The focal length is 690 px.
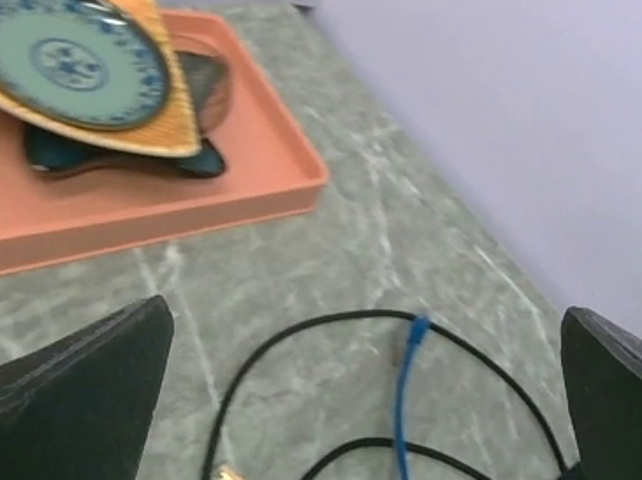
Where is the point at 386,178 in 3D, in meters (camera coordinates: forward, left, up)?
(0.753, -0.072, 0.067)

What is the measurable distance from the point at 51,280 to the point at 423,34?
515 mm

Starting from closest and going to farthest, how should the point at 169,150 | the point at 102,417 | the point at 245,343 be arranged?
1. the point at 102,417
2. the point at 169,150
3. the point at 245,343

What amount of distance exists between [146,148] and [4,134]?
0.408ft

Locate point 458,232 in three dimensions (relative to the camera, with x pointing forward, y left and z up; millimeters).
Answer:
(755, -153, 8)

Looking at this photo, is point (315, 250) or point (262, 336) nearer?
point (262, 336)

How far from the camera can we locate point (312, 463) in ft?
1.65

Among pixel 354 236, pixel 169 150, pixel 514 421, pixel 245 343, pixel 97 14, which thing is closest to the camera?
pixel 169 150

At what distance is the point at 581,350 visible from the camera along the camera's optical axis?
129 mm

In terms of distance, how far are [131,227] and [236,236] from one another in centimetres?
10.2

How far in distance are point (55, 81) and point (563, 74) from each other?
1.617 ft

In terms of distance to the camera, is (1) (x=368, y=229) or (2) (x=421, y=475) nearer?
(2) (x=421, y=475)

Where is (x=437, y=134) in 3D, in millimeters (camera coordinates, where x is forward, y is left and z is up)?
(839, -144, 130)

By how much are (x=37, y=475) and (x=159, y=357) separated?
0.05 metres

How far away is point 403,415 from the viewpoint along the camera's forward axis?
0.57 m

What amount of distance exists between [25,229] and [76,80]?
0.13m

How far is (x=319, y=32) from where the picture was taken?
90.9cm

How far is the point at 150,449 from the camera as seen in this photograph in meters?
0.46

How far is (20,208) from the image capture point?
0.50 meters

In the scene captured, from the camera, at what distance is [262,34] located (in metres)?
0.80

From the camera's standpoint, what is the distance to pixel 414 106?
2.785 feet

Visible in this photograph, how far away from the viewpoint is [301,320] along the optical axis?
577mm

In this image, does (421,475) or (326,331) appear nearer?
(421,475)
